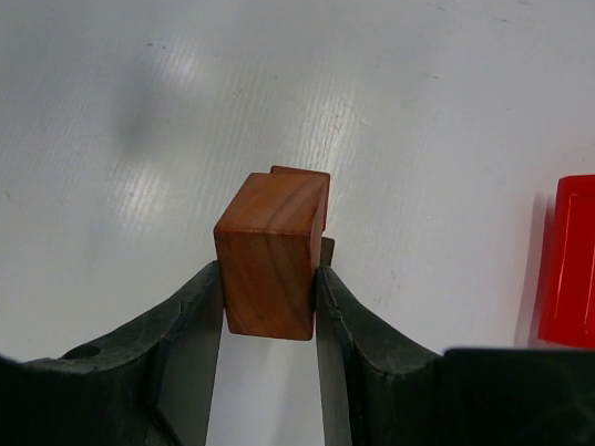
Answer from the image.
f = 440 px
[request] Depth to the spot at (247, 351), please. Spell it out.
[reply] Two hundred ninety-five millimetres.
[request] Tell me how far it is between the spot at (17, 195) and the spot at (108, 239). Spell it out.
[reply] Seventy millimetres.
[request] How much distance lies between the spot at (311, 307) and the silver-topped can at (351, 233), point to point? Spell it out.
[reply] Not visible.
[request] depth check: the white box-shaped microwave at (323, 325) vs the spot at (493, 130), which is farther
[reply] Not visible.
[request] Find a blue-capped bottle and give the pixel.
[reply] Not in frame.
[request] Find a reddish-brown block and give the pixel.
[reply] (270, 248)
